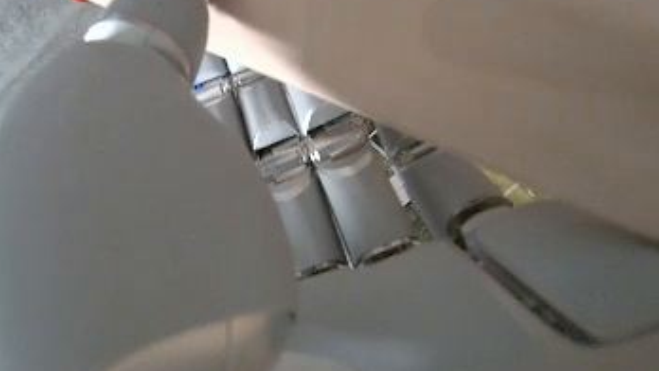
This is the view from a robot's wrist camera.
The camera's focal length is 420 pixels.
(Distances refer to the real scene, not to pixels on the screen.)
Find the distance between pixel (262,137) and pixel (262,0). 3.3 centimeters.
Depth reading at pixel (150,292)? 4.1 centimeters.
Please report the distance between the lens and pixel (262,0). 10.4 centimeters.
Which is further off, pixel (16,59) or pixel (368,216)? Pixel (16,59).
